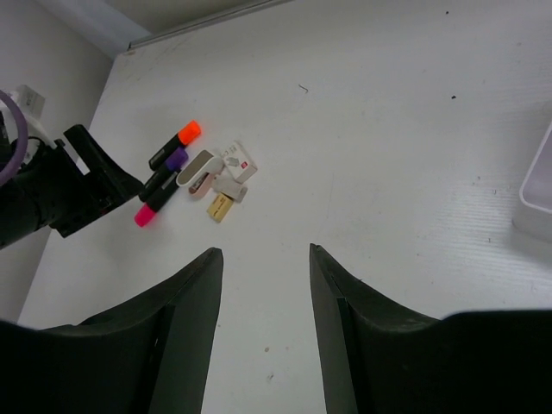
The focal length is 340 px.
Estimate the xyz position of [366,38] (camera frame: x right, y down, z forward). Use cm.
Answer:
(11.2, -21.5, 42.4)

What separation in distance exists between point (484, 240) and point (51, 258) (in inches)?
27.15

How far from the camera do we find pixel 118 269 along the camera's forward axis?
1.715 feet

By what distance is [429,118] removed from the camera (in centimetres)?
35.2

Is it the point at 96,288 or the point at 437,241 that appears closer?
the point at 437,241

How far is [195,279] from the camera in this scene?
10.4cm

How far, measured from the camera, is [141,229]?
1.722ft

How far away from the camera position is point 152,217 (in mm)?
515

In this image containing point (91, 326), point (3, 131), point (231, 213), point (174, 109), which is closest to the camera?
point (91, 326)

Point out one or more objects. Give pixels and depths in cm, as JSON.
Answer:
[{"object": "markers", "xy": [164, 169], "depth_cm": 51.6}]

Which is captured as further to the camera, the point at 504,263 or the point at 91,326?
the point at 504,263

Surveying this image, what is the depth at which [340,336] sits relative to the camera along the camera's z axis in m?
0.08

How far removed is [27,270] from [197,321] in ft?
2.44

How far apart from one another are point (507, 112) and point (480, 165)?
5.6 cm

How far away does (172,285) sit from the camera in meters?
0.10

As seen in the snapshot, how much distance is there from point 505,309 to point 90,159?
43.1cm

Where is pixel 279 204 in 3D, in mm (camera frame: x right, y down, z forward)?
(2, -6, 413)

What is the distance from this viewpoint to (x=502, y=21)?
0.35 metres
